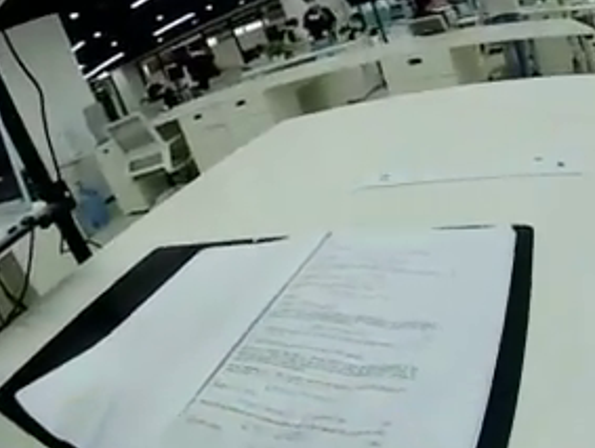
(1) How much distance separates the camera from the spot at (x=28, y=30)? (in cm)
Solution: ~394.2cm.
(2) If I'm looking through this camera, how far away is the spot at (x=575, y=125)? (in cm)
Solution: ~55.9cm.
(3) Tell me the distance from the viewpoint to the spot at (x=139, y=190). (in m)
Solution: ~3.436m.
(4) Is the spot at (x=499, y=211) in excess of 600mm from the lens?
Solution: No.
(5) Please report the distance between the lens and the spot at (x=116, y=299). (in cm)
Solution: ~50.0cm.
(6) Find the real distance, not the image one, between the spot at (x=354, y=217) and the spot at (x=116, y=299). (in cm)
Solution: ~29.7cm.
